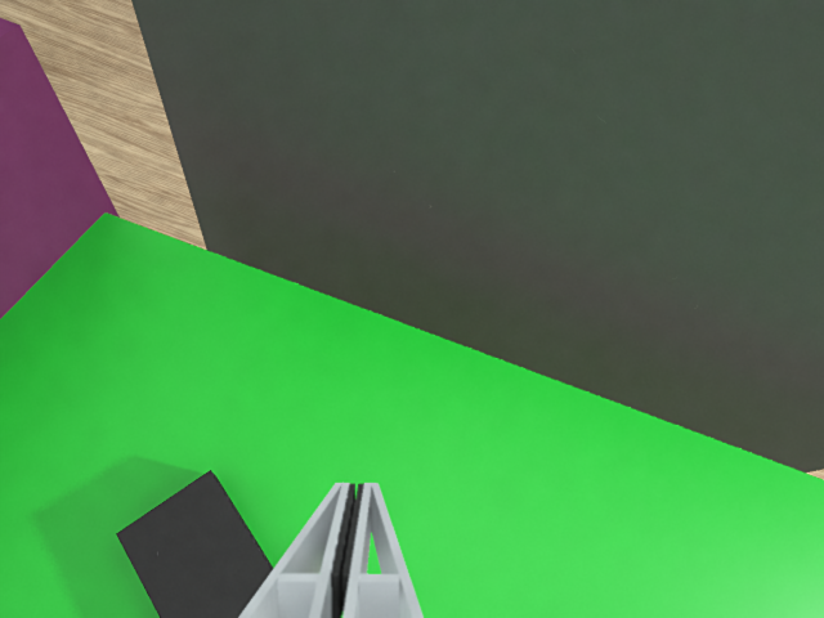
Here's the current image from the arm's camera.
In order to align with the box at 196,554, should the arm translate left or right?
left

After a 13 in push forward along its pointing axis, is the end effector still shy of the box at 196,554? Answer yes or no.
no

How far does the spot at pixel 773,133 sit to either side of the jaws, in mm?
right by 277 mm

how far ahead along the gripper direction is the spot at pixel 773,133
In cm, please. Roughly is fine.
about 24 cm

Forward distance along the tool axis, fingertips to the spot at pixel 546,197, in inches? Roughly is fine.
about 13 in

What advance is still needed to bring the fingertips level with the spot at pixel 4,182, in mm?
about 231 mm

